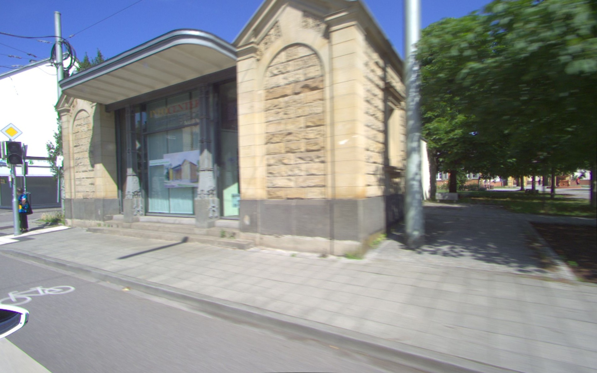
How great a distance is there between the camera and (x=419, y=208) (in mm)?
11918

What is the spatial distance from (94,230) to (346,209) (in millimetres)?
8531

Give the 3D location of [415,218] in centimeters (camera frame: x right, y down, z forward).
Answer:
(361, 79, 948)

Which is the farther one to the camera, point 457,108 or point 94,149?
point 94,149

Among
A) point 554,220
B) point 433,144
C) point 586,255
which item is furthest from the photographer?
point 433,144

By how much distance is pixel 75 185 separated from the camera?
11652 mm

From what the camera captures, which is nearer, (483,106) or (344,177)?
(483,106)

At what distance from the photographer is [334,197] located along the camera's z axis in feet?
20.0

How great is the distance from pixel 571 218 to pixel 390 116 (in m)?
7.36

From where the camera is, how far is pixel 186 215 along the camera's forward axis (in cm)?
820

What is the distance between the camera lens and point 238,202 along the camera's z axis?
23.4 feet

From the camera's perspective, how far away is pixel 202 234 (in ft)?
25.4

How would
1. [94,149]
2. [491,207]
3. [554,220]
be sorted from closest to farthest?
1. [554,220]
2. [94,149]
3. [491,207]

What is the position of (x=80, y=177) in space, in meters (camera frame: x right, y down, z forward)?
(-8.17, -0.54, 11.44)

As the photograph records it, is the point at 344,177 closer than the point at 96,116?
Yes

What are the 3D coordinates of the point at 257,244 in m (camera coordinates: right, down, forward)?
(-0.93, 1.14, 6.91)

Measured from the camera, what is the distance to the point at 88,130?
35.5 feet

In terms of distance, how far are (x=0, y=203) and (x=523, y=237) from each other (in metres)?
35.9

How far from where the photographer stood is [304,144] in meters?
6.25

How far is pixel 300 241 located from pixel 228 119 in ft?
10.8

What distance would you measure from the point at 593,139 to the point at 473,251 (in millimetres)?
2870

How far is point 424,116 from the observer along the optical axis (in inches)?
306

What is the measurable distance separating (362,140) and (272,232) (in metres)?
3.06
